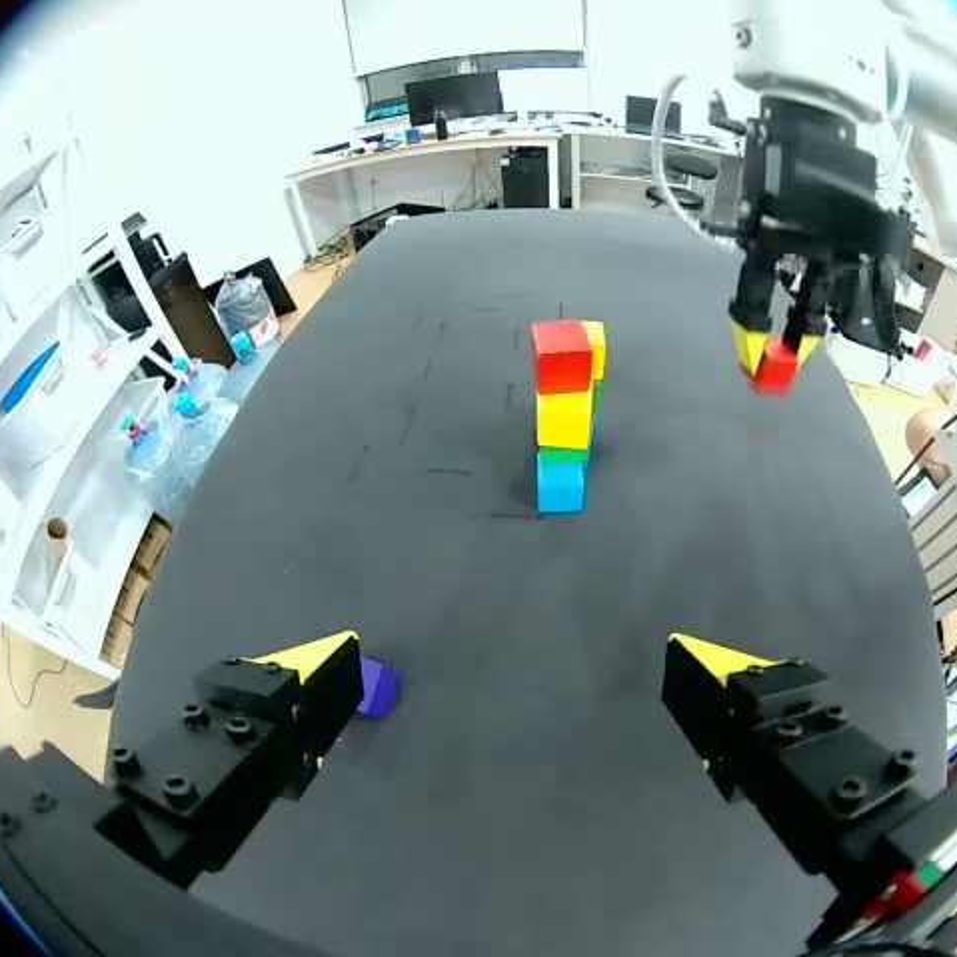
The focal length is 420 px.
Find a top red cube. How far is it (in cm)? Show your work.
Location: (560, 342)
Opposite edges: (533, 359), (589, 354)
Size in pixels = sqrt((589 - 533)^2 + (359 - 354)^2) = 56 px
Real size ≈ 3.0 cm
Distance from the camera = focal length * real size / size in pixels = 420 * 3.0 / 56 = 22.5 cm
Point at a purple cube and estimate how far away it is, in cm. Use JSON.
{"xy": [382, 682], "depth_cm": 20.7}
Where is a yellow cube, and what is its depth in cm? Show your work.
Location: (564, 416)
Opposite edges: (538, 418), (590, 418)
Size in pixels = 590 - 538 = 52 px
Real size ≈ 2.9 cm
Distance from the camera = focal length * real size / size in pixels = 420 * 2.9 / 52 = 23.4 cm
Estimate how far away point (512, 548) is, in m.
0.279
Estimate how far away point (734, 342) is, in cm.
40.2
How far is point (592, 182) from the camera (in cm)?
218.4
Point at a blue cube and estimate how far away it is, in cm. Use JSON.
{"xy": [560, 478], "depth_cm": 27.2}
